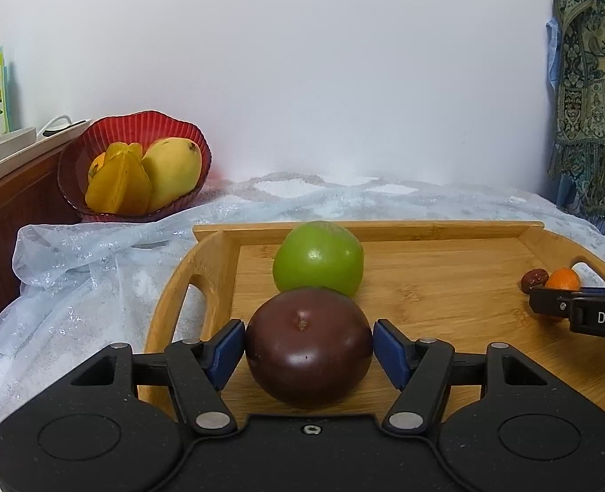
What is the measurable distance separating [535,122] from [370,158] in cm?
39.9

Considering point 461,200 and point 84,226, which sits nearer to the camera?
point 84,226

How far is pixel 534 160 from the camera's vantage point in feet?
1.949

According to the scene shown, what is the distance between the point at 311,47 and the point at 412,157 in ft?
0.897

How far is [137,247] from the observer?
285 mm

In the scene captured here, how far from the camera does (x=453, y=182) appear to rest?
0.610 meters

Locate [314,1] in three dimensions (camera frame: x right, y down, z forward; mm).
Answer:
(17, -398, 430)

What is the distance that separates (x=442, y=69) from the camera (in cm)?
49.7

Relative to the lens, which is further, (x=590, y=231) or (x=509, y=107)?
(x=509, y=107)

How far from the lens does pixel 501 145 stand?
575 mm

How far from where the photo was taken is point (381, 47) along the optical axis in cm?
47.7

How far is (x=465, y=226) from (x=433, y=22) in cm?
40.9

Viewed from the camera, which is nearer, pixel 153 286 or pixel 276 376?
pixel 276 376

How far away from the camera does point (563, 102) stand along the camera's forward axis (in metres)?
0.482

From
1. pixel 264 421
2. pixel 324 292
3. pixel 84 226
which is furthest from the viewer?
pixel 84 226

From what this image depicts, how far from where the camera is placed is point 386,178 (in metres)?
0.577

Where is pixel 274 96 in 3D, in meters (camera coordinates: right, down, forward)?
(-0.048, -0.250, 0.510)

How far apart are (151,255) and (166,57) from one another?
37.9 centimetres

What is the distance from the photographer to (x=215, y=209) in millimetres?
347

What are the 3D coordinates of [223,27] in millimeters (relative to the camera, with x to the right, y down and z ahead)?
(-131, -355, 440)

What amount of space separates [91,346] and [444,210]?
16.43 inches

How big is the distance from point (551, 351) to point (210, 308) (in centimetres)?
24.2

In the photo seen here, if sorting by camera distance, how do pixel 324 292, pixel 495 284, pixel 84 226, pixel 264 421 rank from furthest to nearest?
pixel 84 226
pixel 495 284
pixel 324 292
pixel 264 421
